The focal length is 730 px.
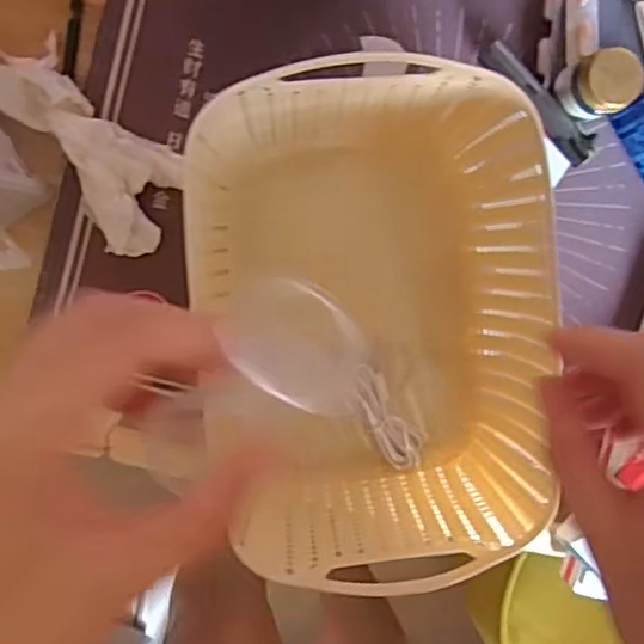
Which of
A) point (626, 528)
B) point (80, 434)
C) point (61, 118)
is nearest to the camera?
point (80, 434)

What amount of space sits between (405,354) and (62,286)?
0.181m

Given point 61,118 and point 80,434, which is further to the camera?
point 61,118

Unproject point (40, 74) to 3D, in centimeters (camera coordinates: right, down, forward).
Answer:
(-13.0, -11.4, 34.3)

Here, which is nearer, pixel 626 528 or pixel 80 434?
pixel 80 434

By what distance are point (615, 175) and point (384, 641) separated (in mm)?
570

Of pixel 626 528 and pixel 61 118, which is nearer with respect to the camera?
pixel 626 528

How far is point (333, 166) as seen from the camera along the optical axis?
37.1 cm

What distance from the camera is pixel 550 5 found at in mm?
372

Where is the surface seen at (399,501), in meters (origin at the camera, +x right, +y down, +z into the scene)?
(0.040, 0.092, 0.370)

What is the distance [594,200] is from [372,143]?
0.428 ft

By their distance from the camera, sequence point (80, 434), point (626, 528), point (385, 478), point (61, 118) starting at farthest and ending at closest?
point (385, 478)
point (61, 118)
point (626, 528)
point (80, 434)

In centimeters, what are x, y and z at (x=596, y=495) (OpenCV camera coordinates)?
(8.8, 5.6, 22.8)

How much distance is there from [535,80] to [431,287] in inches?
4.68

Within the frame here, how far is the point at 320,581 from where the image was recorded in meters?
0.309

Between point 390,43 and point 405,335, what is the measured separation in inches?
5.99

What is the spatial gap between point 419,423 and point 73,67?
255 millimetres

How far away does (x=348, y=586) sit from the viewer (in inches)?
12.09

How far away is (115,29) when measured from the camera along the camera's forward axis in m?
0.367

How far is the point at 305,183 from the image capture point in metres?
0.371

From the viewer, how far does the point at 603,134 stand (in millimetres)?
386

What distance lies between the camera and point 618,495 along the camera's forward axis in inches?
8.75

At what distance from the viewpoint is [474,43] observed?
379mm
